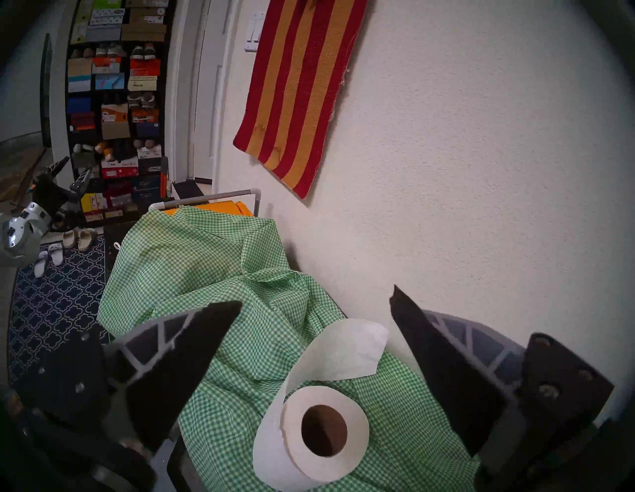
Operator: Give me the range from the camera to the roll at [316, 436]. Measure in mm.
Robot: 234mm
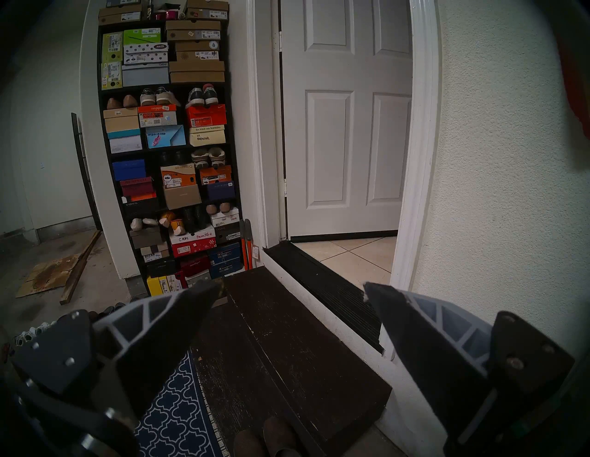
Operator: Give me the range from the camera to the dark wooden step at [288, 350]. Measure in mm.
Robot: 821mm
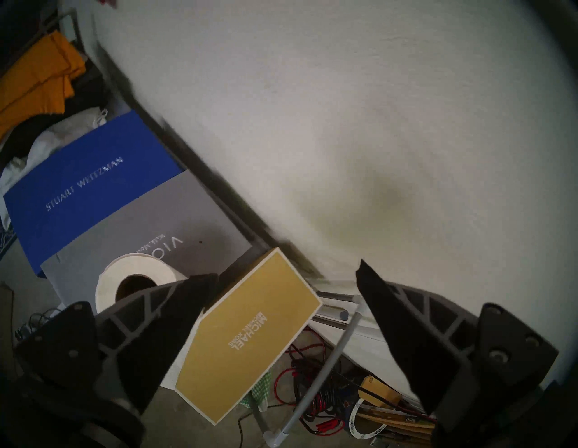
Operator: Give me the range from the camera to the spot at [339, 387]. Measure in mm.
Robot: 1293mm
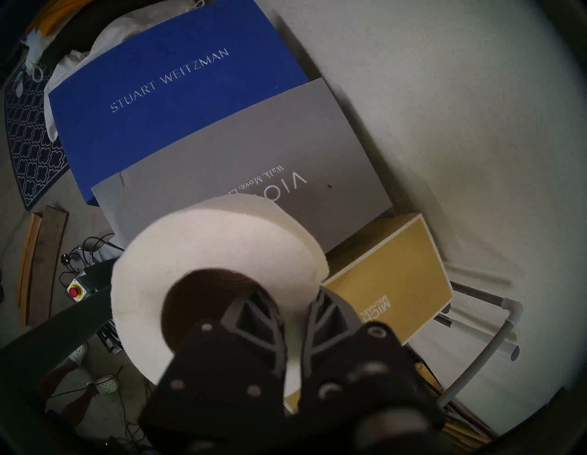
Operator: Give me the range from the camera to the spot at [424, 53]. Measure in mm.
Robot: 188mm
